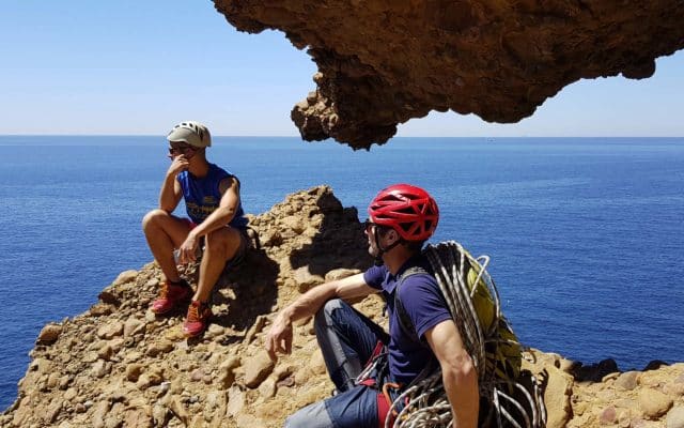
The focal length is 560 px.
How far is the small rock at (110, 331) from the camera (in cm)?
797.5
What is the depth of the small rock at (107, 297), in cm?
892.2
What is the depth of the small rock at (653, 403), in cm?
416.8
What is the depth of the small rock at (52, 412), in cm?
694.1
